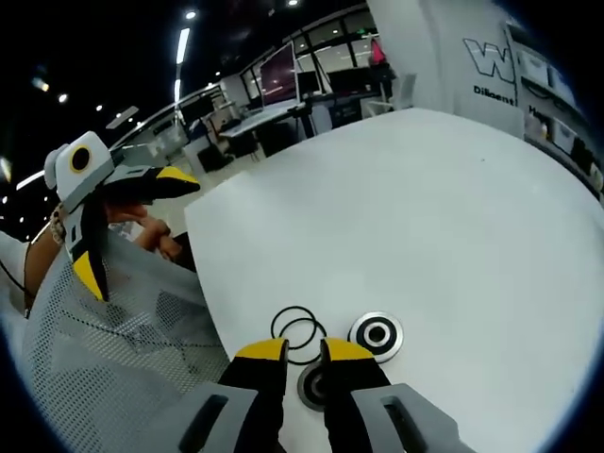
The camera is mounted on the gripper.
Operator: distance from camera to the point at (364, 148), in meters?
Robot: Looks like 0.437 m.
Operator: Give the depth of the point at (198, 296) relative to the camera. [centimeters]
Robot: Somewhere near 24.7 cm.
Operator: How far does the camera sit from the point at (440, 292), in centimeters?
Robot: I'd say 15.7 cm.
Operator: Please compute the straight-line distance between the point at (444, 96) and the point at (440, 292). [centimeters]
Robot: ~206.1 cm
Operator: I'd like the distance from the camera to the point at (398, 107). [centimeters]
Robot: Roughly 149.0 cm.
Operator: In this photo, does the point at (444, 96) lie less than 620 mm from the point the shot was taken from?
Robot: Nope.
